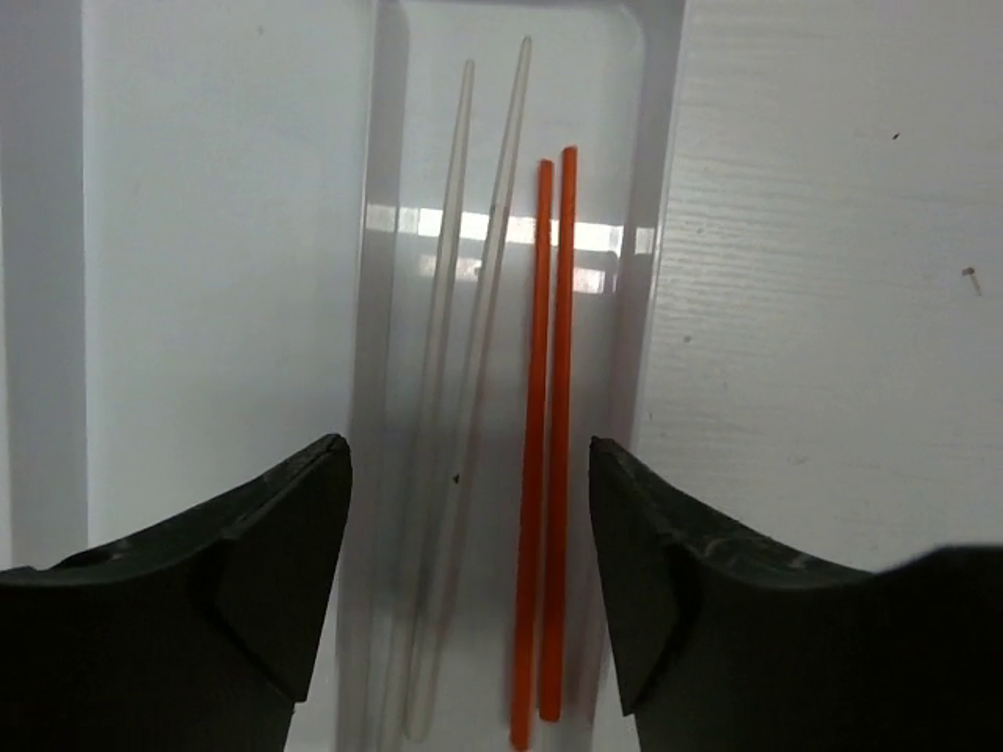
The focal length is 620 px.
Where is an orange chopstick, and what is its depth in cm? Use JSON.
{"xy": [552, 674], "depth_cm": 21.0}
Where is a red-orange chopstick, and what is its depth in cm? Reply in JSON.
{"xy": [530, 516], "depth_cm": 20.4}
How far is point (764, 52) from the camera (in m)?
0.181
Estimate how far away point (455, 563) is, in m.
0.208
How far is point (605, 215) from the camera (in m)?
0.189
